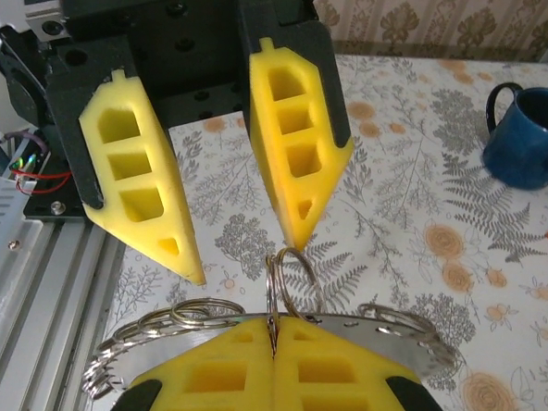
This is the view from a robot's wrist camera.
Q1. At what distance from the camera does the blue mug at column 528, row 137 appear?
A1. 14.8 inches

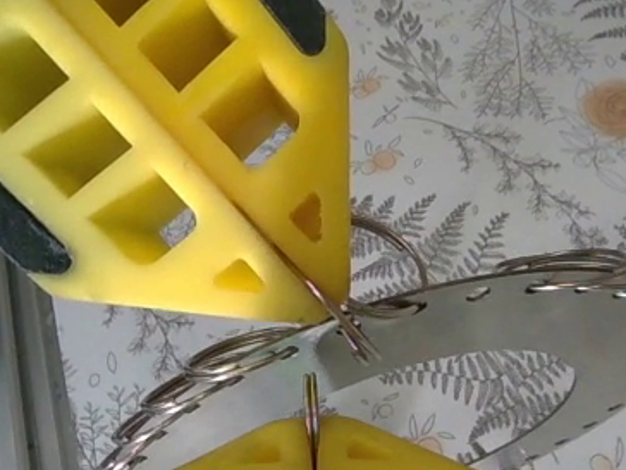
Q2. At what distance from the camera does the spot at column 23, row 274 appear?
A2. 14.7 inches

